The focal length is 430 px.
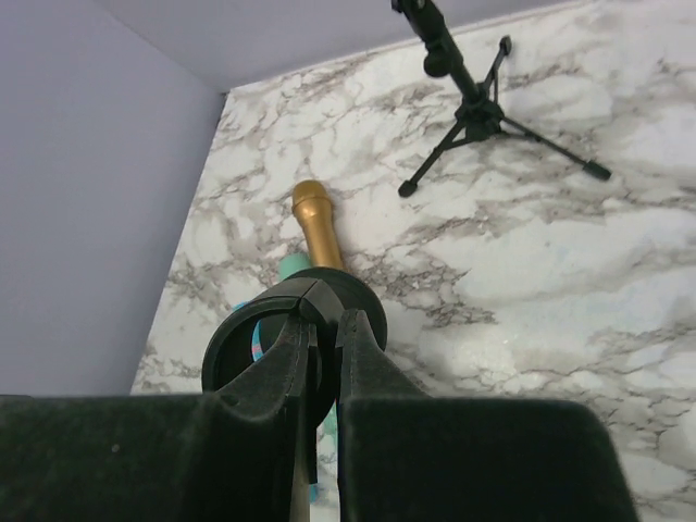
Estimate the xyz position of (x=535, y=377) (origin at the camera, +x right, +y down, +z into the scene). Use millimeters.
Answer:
(152, 94, 349)

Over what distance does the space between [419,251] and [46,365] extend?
1.876 ft

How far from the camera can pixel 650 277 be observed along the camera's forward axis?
1.058 feet

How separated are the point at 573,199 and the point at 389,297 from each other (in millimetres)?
196

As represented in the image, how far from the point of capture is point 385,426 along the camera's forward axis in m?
0.03

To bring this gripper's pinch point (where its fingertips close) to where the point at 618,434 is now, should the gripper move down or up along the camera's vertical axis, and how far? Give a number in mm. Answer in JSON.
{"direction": "down", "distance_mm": 105}

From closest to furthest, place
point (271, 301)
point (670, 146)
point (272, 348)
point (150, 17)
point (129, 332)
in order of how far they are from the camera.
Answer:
point (272, 348)
point (271, 301)
point (670, 146)
point (150, 17)
point (129, 332)

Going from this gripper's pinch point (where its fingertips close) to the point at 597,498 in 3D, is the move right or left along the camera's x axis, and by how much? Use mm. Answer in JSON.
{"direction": "right", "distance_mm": 23}

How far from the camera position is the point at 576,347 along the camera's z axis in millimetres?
338

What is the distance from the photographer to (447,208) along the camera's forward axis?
441 millimetres

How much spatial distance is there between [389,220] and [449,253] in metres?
0.09

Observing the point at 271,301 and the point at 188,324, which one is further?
the point at 188,324

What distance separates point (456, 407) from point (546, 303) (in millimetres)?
363

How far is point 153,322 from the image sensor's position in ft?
2.30

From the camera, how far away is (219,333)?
13.6cm

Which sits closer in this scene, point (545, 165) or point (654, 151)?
point (654, 151)

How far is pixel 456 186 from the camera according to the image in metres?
0.44

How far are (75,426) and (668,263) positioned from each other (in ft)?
1.27

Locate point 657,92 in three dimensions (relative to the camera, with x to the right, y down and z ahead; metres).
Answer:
(0.259, -0.144, 0.357)

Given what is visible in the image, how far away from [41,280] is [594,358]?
69.5cm

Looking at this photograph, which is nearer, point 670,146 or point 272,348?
point 272,348

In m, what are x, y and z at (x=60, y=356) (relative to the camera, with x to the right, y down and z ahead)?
(-0.437, 0.140, 0.635)

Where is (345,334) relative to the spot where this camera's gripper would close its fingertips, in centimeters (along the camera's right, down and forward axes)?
(0.5, -0.1, -3.5)

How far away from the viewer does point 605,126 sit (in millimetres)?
374

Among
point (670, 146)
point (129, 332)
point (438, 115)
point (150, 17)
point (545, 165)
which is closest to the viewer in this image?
point (670, 146)

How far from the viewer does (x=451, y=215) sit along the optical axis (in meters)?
0.44

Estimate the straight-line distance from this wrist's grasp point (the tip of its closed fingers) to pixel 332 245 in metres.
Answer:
0.33
